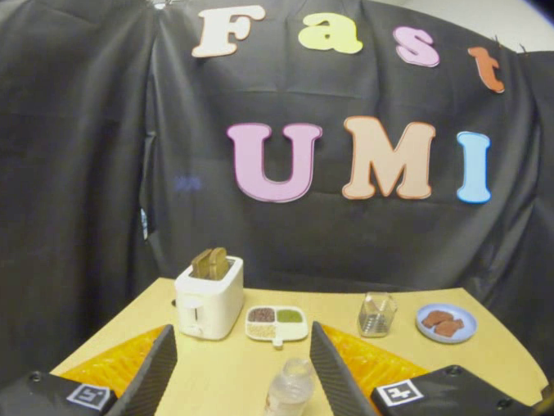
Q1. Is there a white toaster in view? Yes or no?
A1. Yes.

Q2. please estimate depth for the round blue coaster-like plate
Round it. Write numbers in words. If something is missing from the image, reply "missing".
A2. Fifty-six centimetres.

